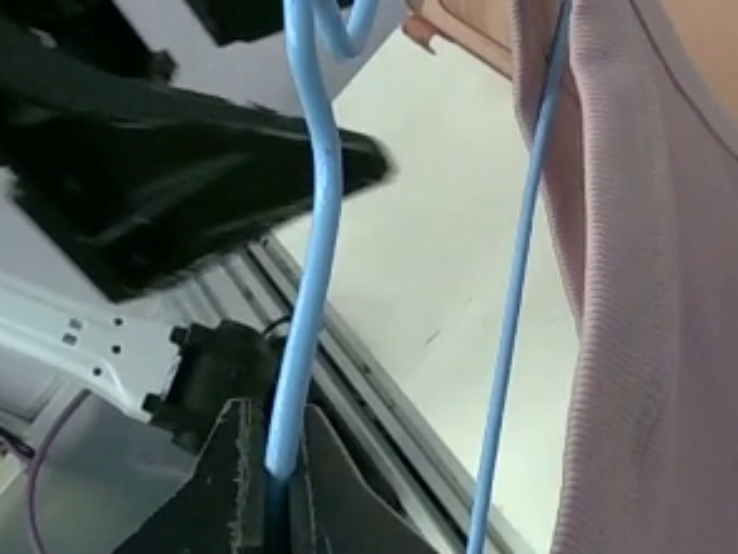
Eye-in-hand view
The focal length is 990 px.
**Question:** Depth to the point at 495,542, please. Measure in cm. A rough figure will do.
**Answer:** 61 centimetres

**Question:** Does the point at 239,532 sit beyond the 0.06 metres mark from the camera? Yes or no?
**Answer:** yes

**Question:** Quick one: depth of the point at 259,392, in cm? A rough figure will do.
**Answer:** 64 centimetres

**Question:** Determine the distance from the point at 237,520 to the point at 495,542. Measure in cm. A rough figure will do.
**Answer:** 54 centimetres

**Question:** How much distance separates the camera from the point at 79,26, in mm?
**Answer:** 305 millimetres

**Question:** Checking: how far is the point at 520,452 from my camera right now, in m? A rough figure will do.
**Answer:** 0.62 metres

